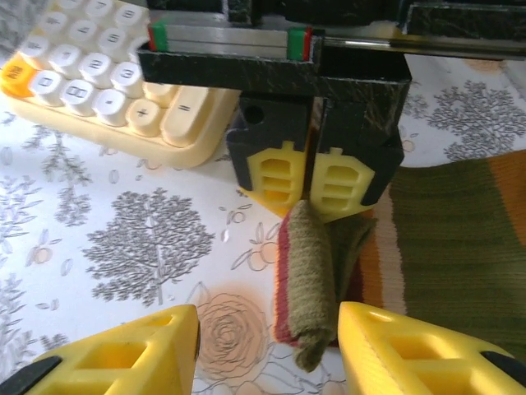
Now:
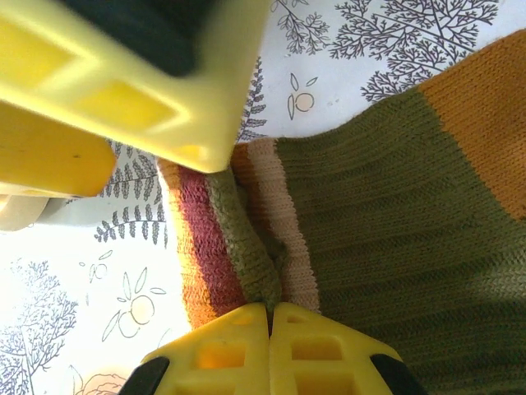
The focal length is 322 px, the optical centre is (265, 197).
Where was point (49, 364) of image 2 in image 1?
[180, 278]
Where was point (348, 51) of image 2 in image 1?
[439, 124]
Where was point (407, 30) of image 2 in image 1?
[474, 125]
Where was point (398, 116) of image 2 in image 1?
[467, 171]
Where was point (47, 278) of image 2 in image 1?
[188, 212]
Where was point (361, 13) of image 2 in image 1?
[448, 105]
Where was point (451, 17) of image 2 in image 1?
[500, 126]
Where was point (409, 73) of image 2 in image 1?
[474, 149]
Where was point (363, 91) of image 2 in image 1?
[445, 151]
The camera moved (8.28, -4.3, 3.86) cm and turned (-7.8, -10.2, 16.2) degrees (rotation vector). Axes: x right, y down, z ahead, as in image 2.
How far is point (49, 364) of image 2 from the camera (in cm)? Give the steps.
Match in image 1: (180, 278)
Lens distortion: small
Corrected for the turn = (180, 278) rotated by (7.8, 10.2, -16.2) degrees = (258, 243)
Parallax in x = 258 - 49 = 209 px
Pixels from centre = 258 - 265 = -7 px
Depth = (focal length * move right - pixels from centre * move ahead) / parallax = (322 * 8.28 - (-7) * 3.86) / 209 = (2666.16 - (-27.02)) / 209 = 2693.18 / 209 = 12.9 cm
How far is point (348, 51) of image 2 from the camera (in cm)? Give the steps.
Match in image 1: (439, 124)
Lens distortion: small
Corrected for the turn = (439, 124) rotated by (7.8, 10.2, -16.2) degrees = (493, 0)
Parallax in x = 493 - 348 = 145 px
Pixels from centre = 493 - 265 = 228 px
Depth = (focal length * move right - pixels from centre * move ahead) / parallax = (322 * 8.28 - 228 * 3.86) / 145 = (2666.16 - 880.08) / 145 = 1786.08 / 145 = 12.3 cm
